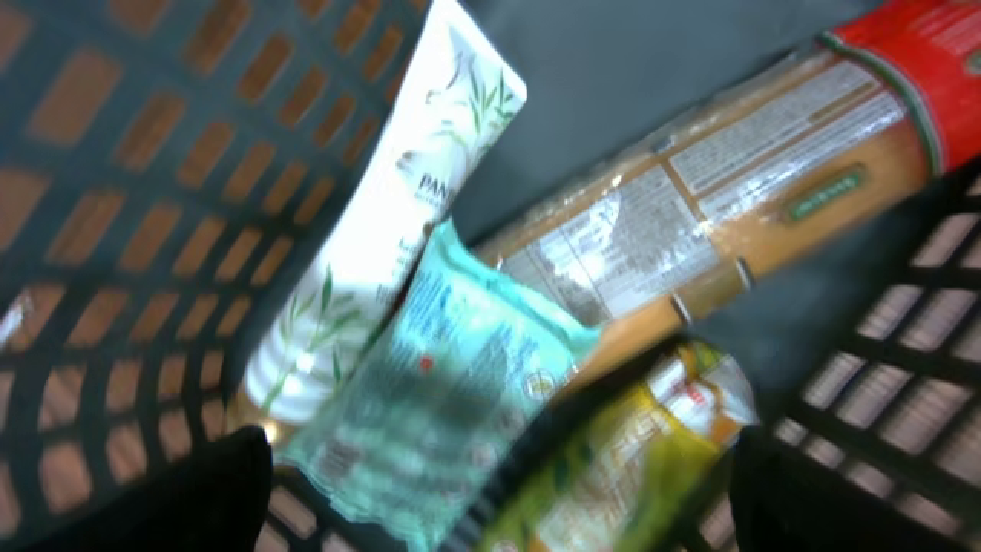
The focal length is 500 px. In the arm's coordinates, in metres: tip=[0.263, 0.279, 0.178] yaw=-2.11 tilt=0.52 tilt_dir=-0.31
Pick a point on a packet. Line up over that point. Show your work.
Packet: pixel (479, 350)
Going straight down, the gripper lands at: (523, 375)
Gap right in the image ≈ -0.016 m
Gap up in the image ≈ 0.010 m
Image right, in the arm's axes = (cos(yaw), sin(yaw)) = (cos(-2.11), sin(-2.11)) = (-0.513, -0.858)
Image up, in the arm's axes = (-sin(yaw), cos(yaw)) = (0.858, -0.513)
Move = gap right × image right + gap up × image up = -0.016 × (-0.513, -0.858) + 0.010 × (0.858, -0.513) = (0.017, 0.009) m
Target = tip + move = (0.263, 0.279) + (0.017, 0.009) = (0.280, 0.288) m
Length of the move = √(0.017² + 0.009²) = 0.019 m
Already lined up (within 0.02 m)? 0.019 < 0.02, so yes
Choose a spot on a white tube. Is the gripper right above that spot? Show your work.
White tube: pixel (462, 94)
Going straight down, the gripper lands at: (523, 375)
Gap right in the image ≈ -0.026 m
Gap up in the image ≈ 0.113 m
Image right, in the arm's axes = (cos(yaw), sin(yaw)) = (cos(-2.11), sin(-2.11)) = (-0.513, -0.858)
Image up, in the arm's axes = (-sin(yaw), cos(yaw)) = (0.858, -0.513)
Move = gap right × image right + gap up × image up = -0.026 × (-0.513, -0.858) + 0.113 × (0.858, -0.513) = (0.110, -0.036) m
Target = tip + move = (0.263, 0.279) + (0.110, -0.036) = (0.373, 0.243) m
Length of the move = √(0.110² + (-0.036)²) = 0.116 m
Lined up (within 0.02 m)? 0.116 ≥ 0.02, so no
